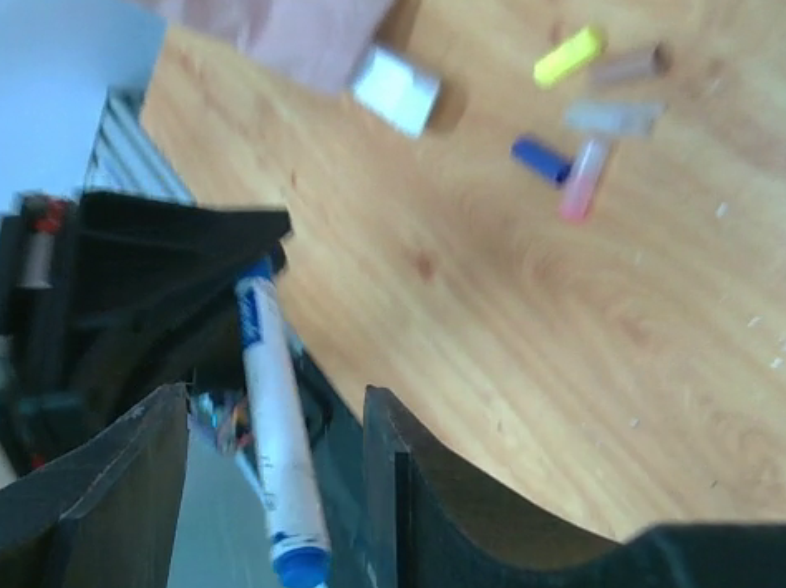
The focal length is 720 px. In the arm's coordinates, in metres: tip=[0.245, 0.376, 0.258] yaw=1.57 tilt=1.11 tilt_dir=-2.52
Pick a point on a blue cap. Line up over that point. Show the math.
Blue cap: pixel (302, 565)
Going straight down, the gripper lands at: (705, 333)
Error right in the picture: about -0.021 m
Error up in the picture: about -0.050 m
Picture right, in the arm's axes = (cos(yaw), sin(yaw)) = (cos(1.57), sin(1.57)) = (0.001, 1.000)
Picture up, in the arm's axes = (-sin(yaw), cos(yaw)) = (-1.000, 0.001)
Move = error right * picture right + error up * picture up = -0.021 * (0.001, 1.000) + (-0.050) * (-1.000, 0.001) = (0.050, -0.021) m
Target = tip + move = (0.245, 0.376) + (0.050, -0.021) = (0.295, 0.355) m
Length of the move = sqrt(0.050^2 + (-0.021)^2) = 0.054 m
Lined up before the move (within 0.02 m)? 0.054 >= 0.02, so no
